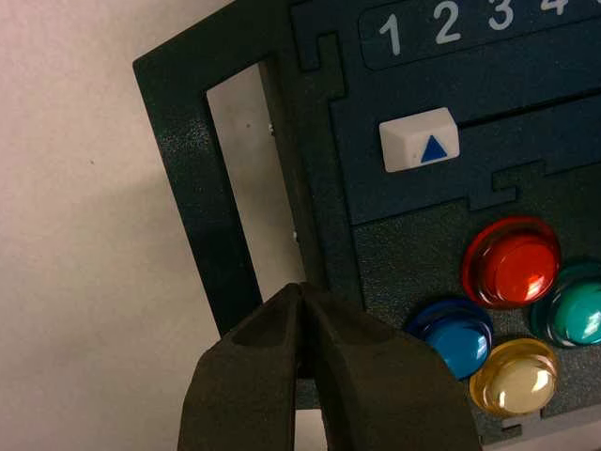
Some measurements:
Pixel [166, 428] sits 243 mm from the camera.
Straight-line distance, the white slider at [418, 140] to pixel [166, 428]: 229 mm.
Relative to the camera, pixel [307, 46] sits at a depth of 103 mm.
The white slider at [418, 140] sits 109 mm from the camera.
The depth at pixel [251, 101] is 198 mm.
